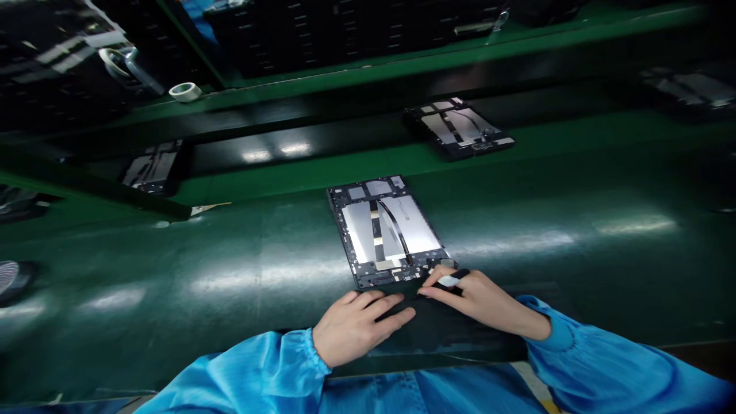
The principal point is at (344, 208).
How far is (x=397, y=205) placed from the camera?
33.8 centimetres

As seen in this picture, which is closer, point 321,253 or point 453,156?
point 321,253

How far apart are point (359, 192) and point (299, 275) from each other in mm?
227

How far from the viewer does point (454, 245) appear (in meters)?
0.314

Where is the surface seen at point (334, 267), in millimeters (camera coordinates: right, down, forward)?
(-17, 137, 319)

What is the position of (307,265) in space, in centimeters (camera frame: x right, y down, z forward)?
(-6.5, 13.4, 32.5)

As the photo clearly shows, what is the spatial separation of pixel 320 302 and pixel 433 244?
218 millimetres

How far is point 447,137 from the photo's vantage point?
0.415 meters

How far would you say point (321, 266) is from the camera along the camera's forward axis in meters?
0.322

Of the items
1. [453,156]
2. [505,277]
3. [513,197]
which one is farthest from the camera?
[453,156]

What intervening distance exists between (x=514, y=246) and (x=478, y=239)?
0.181 feet

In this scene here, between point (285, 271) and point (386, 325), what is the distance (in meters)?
0.189

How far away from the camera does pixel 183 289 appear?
334 millimetres

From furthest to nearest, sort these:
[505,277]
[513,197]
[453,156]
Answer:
1. [453,156]
2. [513,197]
3. [505,277]

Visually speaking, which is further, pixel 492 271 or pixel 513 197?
pixel 513 197

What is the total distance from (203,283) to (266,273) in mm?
123

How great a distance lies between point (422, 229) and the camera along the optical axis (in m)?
0.309

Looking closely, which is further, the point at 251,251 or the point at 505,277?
the point at 251,251

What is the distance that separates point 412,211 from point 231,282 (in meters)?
0.365

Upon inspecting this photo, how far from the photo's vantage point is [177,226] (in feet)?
1.316

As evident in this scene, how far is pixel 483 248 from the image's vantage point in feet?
1.007

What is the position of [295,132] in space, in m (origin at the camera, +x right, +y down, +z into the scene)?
(-0.181, -0.369, 0.668)

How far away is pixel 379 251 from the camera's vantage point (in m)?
0.299
